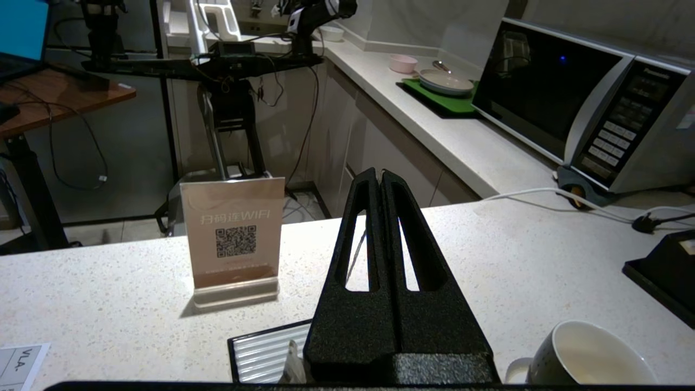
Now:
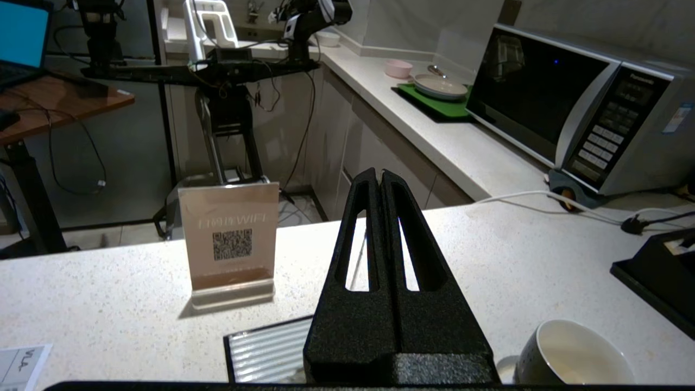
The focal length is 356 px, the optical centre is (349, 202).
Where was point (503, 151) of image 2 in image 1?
[510, 147]
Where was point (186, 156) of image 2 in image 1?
[188, 152]
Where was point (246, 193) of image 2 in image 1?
[249, 188]
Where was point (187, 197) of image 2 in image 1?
[189, 191]
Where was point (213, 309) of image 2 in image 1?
[215, 308]
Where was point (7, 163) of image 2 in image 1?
[8, 157]
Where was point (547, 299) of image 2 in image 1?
[558, 299]
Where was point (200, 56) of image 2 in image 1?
[202, 50]
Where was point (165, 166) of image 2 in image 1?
[167, 161]
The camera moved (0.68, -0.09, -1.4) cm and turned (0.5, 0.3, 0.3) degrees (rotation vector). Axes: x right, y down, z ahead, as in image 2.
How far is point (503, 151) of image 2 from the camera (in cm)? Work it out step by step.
Match in image 1: (510, 147)
Lens distortion: small
Without the rotation = (510, 147) rotated by (-0.5, -0.3, -0.3) degrees = (507, 149)
Shift in x = 507 - 503 = 4 px, too small to triangulate
Depth: about 96.3 cm
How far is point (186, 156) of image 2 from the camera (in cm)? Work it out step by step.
Match in image 1: (188, 152)
Lens distortion: small
Without the rotation = (188, 152) rotated by (-0.5, -0.3, -0.3) degrees = (186, 156)
Shift in x = 186 - 186 = 0 px, too small to triangulate
Depth: about 176.8 cm
